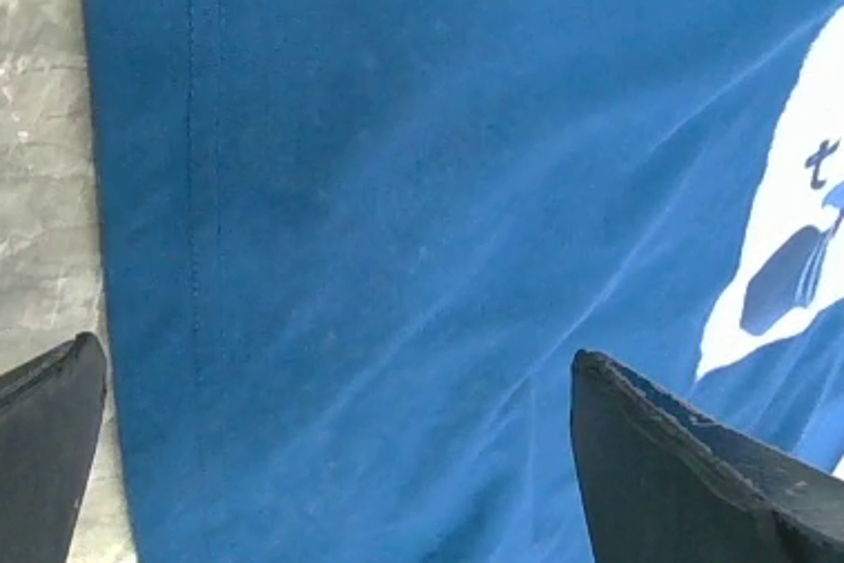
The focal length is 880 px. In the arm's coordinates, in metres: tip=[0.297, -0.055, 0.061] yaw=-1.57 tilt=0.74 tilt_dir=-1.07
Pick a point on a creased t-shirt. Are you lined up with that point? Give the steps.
Creased t-shirt: at (522, 43)
Going straight down, the gripper lands at: (187, 243)
Offset right in the picture ≈ 0.095 m
Offset up in the picture ≈ 0.025 m
Picture right, in the arm's axes = (cos(yaw), sin(yaw)) = (cos(-1.57), sin(-1.57)) = (0.001, -1.000)
Picture up, in the arm's axes = (-sin(yaw), cos(yaw)) = (1.000, 0.001)
Move = offset right × picture right + offset up × picture up = 0.095 × (0.001, -1.000) + 0.025 × (1.000, 0.001) = (0.025, -0.095) m
Goal = tip + move = (0.297, -0.055) + (0.025, -0.095) = (0.322, -0.150) m
Distance to move = √(0.025² + (-0.095)²) = 0.098 m
Lined up (within 0.02 m)? 0.098 ≥ 0.02, so no
